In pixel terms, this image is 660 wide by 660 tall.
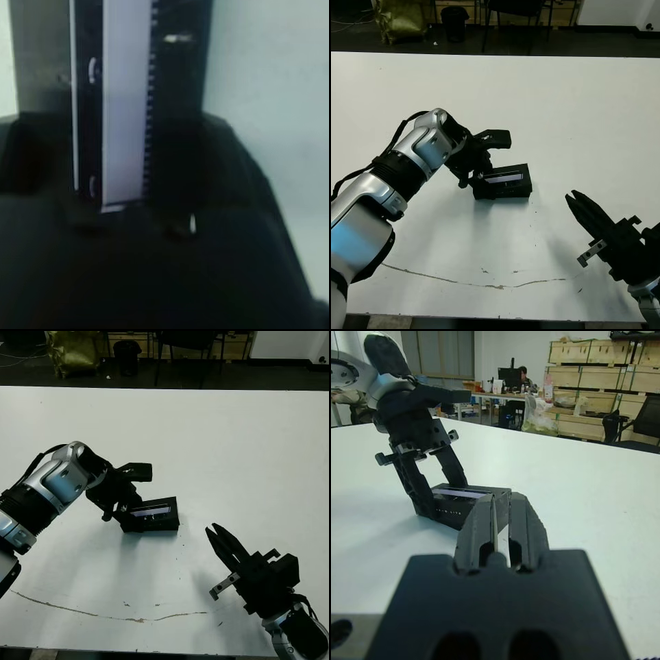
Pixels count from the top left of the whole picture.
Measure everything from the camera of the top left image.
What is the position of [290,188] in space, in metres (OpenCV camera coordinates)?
(0.051, 0.009, 0.143)

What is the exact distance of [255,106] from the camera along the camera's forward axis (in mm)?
135

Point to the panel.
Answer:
[124,45]

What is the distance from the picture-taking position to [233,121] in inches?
5.26

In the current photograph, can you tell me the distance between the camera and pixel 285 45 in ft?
0.438

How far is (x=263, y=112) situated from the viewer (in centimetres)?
13.6

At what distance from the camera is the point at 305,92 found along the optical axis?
0.451 ft

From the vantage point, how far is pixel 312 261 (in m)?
0.150

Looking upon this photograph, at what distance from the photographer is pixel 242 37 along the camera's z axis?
13.0cm

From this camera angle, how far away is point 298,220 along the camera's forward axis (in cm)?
14.6
